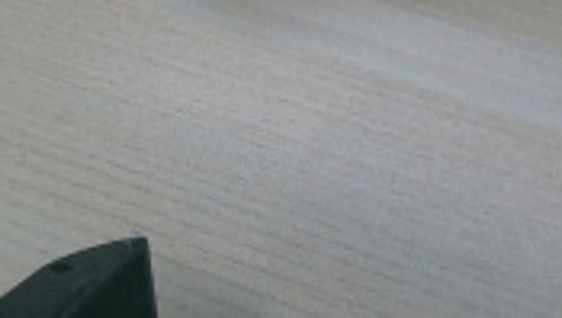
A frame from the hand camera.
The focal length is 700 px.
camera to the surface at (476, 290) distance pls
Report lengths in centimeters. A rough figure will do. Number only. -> 10
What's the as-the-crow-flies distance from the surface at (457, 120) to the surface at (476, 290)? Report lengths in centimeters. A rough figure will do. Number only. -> 3
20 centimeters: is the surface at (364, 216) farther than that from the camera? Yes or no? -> no
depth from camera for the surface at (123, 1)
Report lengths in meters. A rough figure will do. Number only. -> 0.14
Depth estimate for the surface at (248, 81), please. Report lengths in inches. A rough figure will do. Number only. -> 5
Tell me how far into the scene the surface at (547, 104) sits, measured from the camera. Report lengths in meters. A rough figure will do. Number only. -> 0.11
